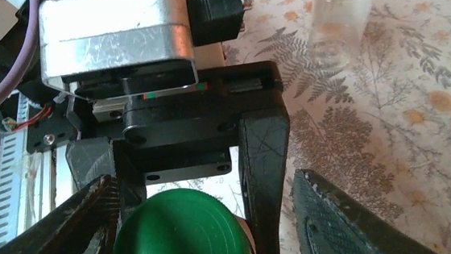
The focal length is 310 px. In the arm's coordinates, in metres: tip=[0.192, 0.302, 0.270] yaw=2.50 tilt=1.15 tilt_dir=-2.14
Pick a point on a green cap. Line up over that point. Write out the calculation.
Green cap: pixel (183, 231)
Where the gripper would land: (205, 186)
Gap right in the picture ≈ -0.006 m
Gap up in the picture ≈ -0.013 m
Picture right, in the arm's axes = (cos(yaw), sin(yaw)) = (cos(2.50), sin(2.50)) = (-0.801, 0.598)
Picture up, in the arm's axes = (-sin(yaw), cos(yaw)) = (-0.598, -0.801)
Move = gap right × picture right + gap up × picture up = -0.006 × (-0.801, 0.598) + (-0.013) × (-0.598, -0.801) = (0.013, 0.007) m
New position = tip + move = (0.192, 0.302) + (0.013, 0.007) = (0.205, 0.309) m
Length of the move = √(0.013² + 0.007²) = 0.015 m
Lined up before moving (within 0.02 m)? 0.015 < 0.02, so yes
